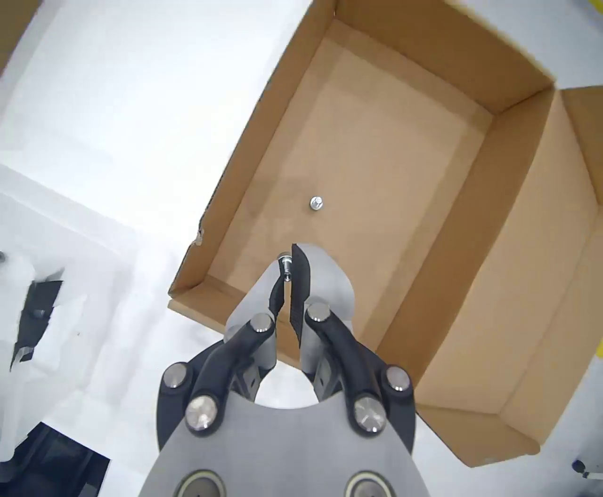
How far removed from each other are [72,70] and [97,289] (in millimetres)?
243

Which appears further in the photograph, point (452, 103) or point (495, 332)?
point (452, 103)

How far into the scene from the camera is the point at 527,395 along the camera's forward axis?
9.62 inches

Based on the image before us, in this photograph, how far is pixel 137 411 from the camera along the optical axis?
24.3 cm

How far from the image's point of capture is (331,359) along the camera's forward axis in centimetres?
7.7

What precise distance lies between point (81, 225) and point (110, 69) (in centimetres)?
17.0

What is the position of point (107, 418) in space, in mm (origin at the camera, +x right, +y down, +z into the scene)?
(-214, 193, 241)

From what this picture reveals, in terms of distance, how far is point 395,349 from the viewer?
22.4 cm

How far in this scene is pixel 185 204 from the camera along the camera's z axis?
233mm

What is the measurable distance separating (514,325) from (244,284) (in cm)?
27.3

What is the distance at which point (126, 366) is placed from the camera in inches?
9.40

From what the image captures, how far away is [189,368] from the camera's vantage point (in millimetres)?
71

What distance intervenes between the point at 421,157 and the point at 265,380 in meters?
0.290

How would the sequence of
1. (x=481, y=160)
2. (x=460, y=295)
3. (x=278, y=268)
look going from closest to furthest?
1. (x=278, y=268)
2. (x=460, y=295)
3. (x=481, y=160)

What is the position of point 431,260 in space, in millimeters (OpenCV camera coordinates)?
(140, 14, 232)

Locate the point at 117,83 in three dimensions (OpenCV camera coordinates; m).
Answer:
(-0.190, -0.175, 0.225)

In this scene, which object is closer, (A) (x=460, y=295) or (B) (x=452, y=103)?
(A) (x=460, y=295)

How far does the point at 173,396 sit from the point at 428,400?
22.1cm

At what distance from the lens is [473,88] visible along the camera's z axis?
0.214m

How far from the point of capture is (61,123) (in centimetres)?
22.4

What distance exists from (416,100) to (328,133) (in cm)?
10.2

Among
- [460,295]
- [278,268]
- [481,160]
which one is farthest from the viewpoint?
[481,160]

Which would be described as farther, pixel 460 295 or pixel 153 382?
pixel 153 382
